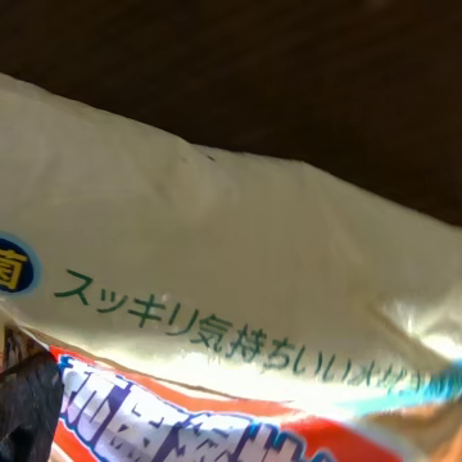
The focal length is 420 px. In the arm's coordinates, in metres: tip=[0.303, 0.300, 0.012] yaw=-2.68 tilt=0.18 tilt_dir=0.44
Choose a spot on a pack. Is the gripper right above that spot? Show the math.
Pack: pixel (232, 244)
Going straight down, the gripper lands at: (254, 382)
Error right in the picture: about -0.004 m
Error up in the picture: about 0.035 m
Picture right, in the arm's axes = (cos(yaw), sin(yaw)) = (cos(-2.68), sin(-2.68)) = (-0.895, -0.445)
Picture up, in the arm's axes = (-sin(yaw), cos(yaw)) = (0.445, -0.895)
Move = error right * picture right + error up * picture up = -0.004 * (-0.895, -0.445) + 0.035 * (0.445, -0.895) = (0.019, -0.030) m
Target = tip + move = (0.303, 0.300) + (0.019, -0.030) = (0.322, 0.270) m
Length of the move = sqrt(0.019^2 + (-0.030)^2) = 0.036 m
Lined up (within 0.02 m)? 0.036 >= 0.02, so no
